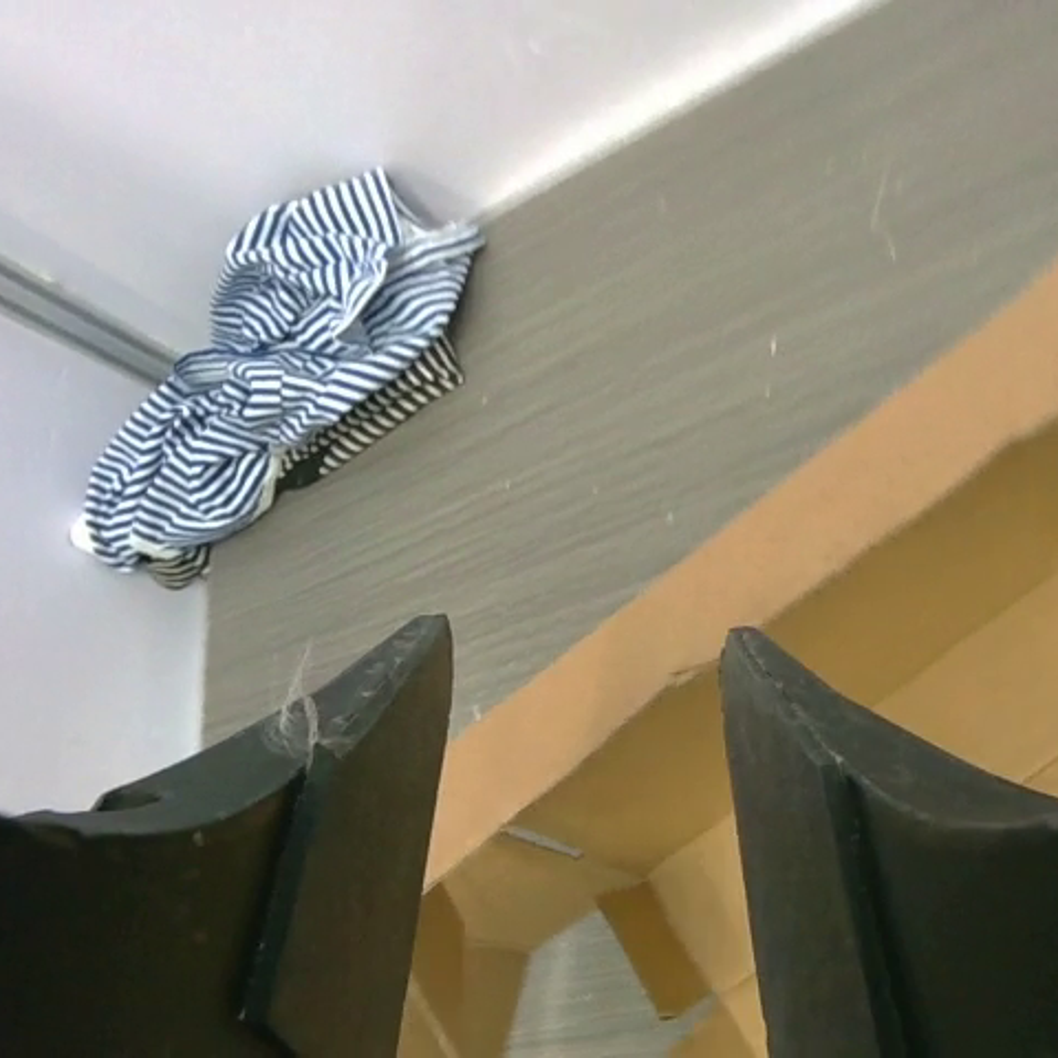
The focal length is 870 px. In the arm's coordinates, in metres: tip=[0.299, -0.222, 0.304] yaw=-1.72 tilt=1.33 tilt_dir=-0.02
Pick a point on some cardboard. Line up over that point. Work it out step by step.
Cardboard: pixel (1008, 563)
Where the gripper would land: (871, 804)
Error right in the image: about 0.073 m
Error up in the image: about 0.082 m
Image right, in the arm's axes = (cos(yaw), sin(yaw)) = (cos(-1.72), sin(-1.72)) = (-0.149, -0.989)
Image up, in the arm's axes = (-sin(yaw), cos(yaw)) = (0.989, -0.149)
Move = error right * image right + error up * image up = 0.073 * (-0.149, -0.989) + 0.082 * (0.989, -0.149) = (0.070, -0.084) m
Goal = tip + move = (0.299, -0.222) + (0.070, -0.084) = (0.369, -0.306) m
Distance to move = sqrt(0.070^2 + (-0.084)^2) = 0.109 m
Lined up to begin with (within 0.02 m)? 0.109 >= 0.02, so no
